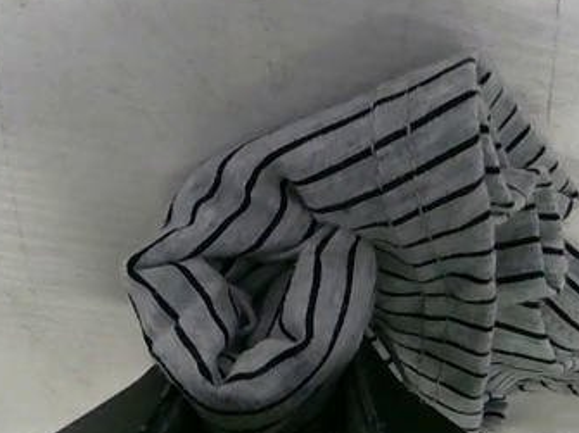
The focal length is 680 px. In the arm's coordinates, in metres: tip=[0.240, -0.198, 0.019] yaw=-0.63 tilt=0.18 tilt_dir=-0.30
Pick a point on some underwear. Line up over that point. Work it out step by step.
Underwear: pixel (420, 235)
Where the gripper would land: (281, 337)
Offset right in the image ≈ 0.024 m
Offset up in the image ≈ 0.038 m
Image right, in the arm's axes = (cos(yaw), sin(yaw)) = (cos(-0.63), sin(-0.63)) = (0.808, -0.589)
Image up, in the arm's axes = (-sin(yaw), cos(yaw)) = (0.589, 0.808)
Move = offset right * image right + offset up * image up = 0.024 * (0.808, -0.589) + 0.038 * (0.589, 0.808) = (0.042, 0.017) m
New position = tip + move = (0.240, -0.198) + (0.042, 0.017) = (0.282, -0.181) m
Distance to move = sqrt(0.042^2 + 0.017^2) = 0.045 m
Lined up before the move (within 0.02 m)? 0.045 >= 0.02, so no
